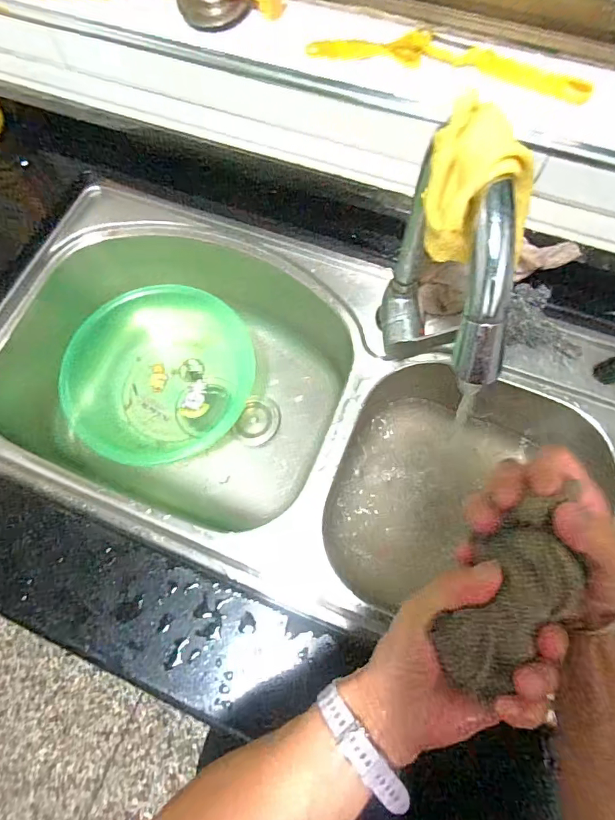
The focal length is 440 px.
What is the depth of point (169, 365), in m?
0.68
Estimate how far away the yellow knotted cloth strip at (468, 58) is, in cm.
45.6
